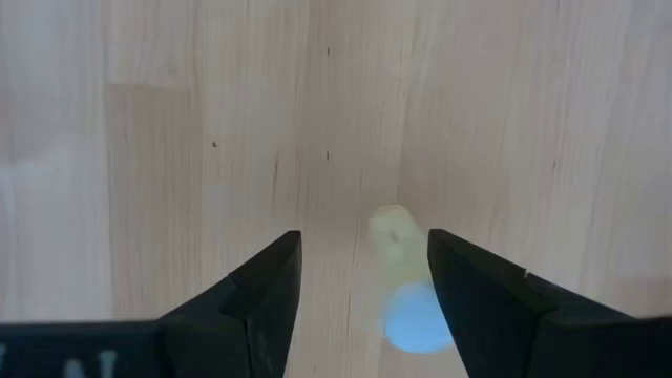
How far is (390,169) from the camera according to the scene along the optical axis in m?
0.16

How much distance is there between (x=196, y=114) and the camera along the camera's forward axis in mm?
160

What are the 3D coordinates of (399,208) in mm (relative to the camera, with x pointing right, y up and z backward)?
(31, -9, -163)

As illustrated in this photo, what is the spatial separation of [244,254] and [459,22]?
0.15 meters

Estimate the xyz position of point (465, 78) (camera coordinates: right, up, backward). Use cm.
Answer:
(5.9, 5.0, -15.3)

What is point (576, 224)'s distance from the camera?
16.1cm

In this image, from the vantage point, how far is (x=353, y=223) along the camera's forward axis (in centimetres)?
16.5

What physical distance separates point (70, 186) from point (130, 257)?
46mm

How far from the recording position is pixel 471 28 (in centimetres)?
15.0

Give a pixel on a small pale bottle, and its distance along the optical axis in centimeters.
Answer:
(397,275), 16.8 centimeters

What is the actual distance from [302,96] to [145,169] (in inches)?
3.32

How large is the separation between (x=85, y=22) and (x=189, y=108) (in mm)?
61

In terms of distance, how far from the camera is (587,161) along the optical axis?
15.6 centimetres

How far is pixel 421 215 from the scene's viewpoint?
16.3 centimetres

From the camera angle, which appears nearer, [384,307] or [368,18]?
[368,18]

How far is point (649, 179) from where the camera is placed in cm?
15.6
